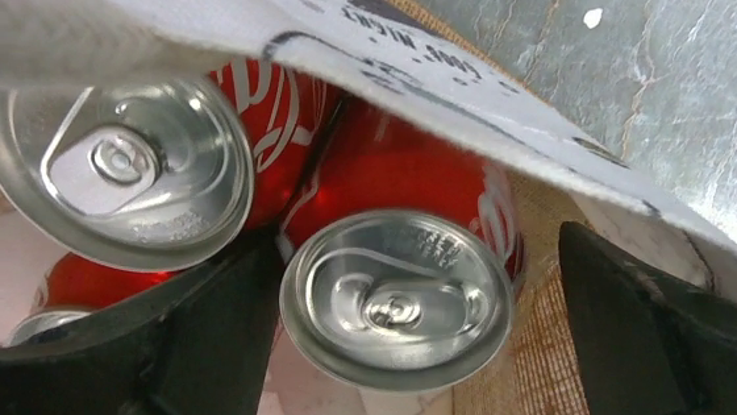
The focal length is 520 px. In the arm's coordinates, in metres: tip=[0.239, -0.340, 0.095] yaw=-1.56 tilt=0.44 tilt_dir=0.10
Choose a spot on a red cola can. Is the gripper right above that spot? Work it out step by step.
Red cola can: at (382, 162)
Where the gripper would land: (420, 231)
Offset right in the picture ≈ -0.008 m
Offset up in the picture ≈ 0.033 m
Picture right, in the arm's axes = (cos(yaw), sin(yaw)) = (cos(-1.56), sin(-1.56)) = (0.011, -1.000)
Picture up, in the arm's axes = (-sin(yaw), cos(yaw)) = (1.000, 0.011)
Move = offset right · picture right + offset up · picture up = -0.008 · (0.011, -1.000) + 0.033 · (1.000, 0.011) = (0.033, 0.008) m
New position = tip + move = (0.239, -0.340) + (0.033, 0.008) = (0.272, -0.332) m
Distance to move = √(0.033² + 0.008²) = 0.034 m
Lined up (within 0.02 m)? 0.034 ≥ 0.02, so no
